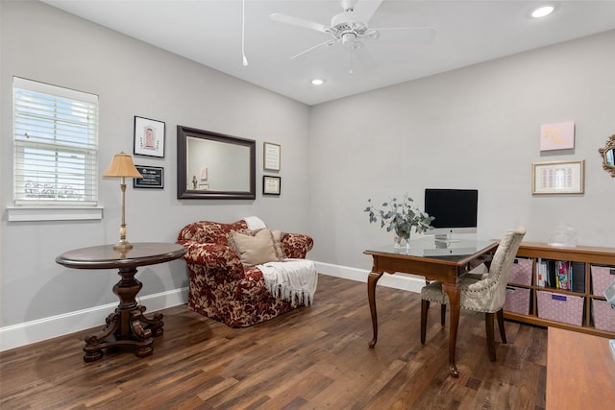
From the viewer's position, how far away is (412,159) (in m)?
4.06

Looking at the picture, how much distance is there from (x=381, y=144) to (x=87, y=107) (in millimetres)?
3399

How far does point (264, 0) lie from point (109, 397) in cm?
292

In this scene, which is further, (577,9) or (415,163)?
(415,163)

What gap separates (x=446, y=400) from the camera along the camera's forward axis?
181cm

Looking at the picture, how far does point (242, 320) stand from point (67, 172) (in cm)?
199

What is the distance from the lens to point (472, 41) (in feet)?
9.98

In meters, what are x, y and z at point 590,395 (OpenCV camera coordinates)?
(0.74, 0.50, 0.81)

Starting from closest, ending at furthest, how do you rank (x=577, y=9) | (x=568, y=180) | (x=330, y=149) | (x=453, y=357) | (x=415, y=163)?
(x=453, y=357) → (x=577, y=9) → (x=568, y=180) → (x=415, y=163) → (x=330, y=149)

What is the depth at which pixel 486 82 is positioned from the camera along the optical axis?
3502mm

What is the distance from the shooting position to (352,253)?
15.2 ft

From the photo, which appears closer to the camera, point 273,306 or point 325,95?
point 273,306

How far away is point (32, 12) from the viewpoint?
2457 millimetres

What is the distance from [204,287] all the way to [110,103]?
77.4 inches

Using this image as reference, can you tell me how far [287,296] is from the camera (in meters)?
3.12

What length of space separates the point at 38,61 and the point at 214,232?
208 cm

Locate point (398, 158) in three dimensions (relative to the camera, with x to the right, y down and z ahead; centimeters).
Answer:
(123, -62, 418)

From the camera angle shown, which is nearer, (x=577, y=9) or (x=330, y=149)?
(x=577, y=9)

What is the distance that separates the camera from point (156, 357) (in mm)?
2275

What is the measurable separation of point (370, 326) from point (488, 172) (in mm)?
2185

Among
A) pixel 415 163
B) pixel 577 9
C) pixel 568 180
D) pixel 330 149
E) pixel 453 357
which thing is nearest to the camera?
pixel 453 357

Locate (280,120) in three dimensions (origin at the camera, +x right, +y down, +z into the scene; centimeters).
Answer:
(-41, -127, 464)

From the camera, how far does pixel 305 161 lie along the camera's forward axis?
5109 millimetres
